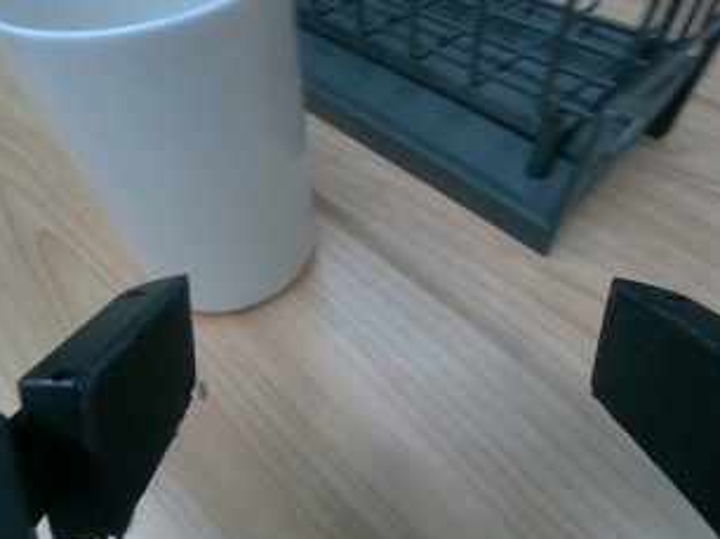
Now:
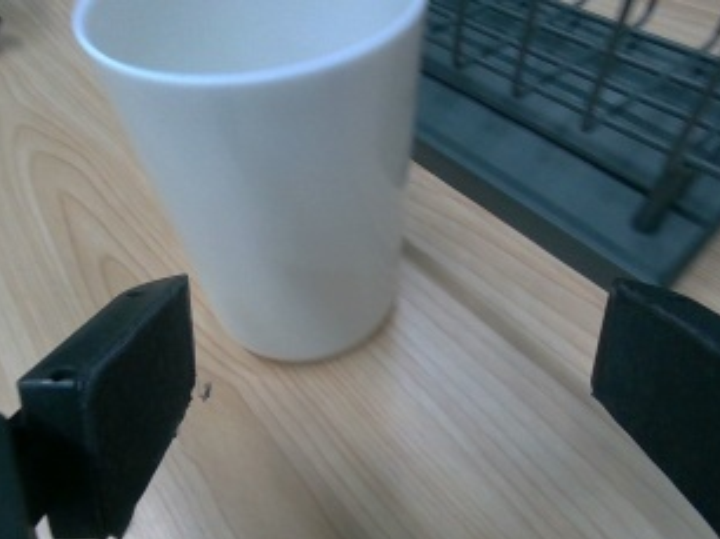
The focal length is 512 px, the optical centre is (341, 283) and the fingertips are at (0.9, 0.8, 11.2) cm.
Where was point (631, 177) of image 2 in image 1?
[525, 129]
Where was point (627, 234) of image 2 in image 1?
[522, 180]
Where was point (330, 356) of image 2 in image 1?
[252, 306]
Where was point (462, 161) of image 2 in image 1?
[373, 122]
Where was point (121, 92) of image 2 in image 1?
[15, 54]
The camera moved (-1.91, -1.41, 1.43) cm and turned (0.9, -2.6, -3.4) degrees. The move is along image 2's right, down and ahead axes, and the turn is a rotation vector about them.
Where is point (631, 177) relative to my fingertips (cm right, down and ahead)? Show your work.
Match in image 1: (525, 129)
Lens distortion: small
Corrected for the turn = (525, 129) rotated by (-0.9, 2.6, 3.4) degrees = (560, 147)
Parallax in x = 560 − 631 = -71 px
Pixels from centre = 560 − 341 = 219 px
Depth = (focal length × move right − pixels from centre × move ahead) ÷ parallax = (512 × (-1.91) − 219 × 1.43) ÷ (-71) = (-977.92 − 313.17) ÷ (-71) = -1291.09 ÷ (-71) = 18.2 cm
Right of the camera = (x − centre x) × depth ÷ focal length = (631 − 341) × 18.2 ÷ 512 = 10.3 cm
Down from the camera = (y − centre y) × depth ÷ focal length = (177 − 283) × 18.2 ÷ 512 = -3.8 cm
From the fingertips = (right, down, depth) − fingertips = (10.3, -3.8, 18.2) − (0.9, 0.8, 11.2) = (9.4, -4.6, 7.0) cm
Between the fingers? no
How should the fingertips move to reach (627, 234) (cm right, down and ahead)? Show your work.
Match in image 1: (522, 180)
Lens distortion: small
Corrected for the turn = (522, 180) rotated by (-0.9, 2.6, 3.4) degrees = (554, 198)
Parallax in x = 554 − 627 = -73 px
Pixels from centre = 554 − 341 = 213 px
Depth = (focal length × move right − pixels from centre × move ahead) ÷ parallax = (512 × (-1.91) − 213 × 1.43) ÷ (-73) = (-977.92 − 304.59) ÷ (-73) = -1282.51 ÷ (-73) = 17.6 cm
Right of the camera = (x − centre x) × depth ÷ focal length = (627 − 341) × 17.6 ÷ 512 = 9.8 cm
Down from the camera = (y − centre y) × depth ÷ focal length = (234 − 283) × 17.6 ÷ 512 = -1.7 cm
From the fingertips = (right, down, depth) − fingertips = (9.8, -1.7, 17.6) − (0.9, 0.8, 11.2) = (8.9, -2.5, 6.4) cm
Between the fingers? no
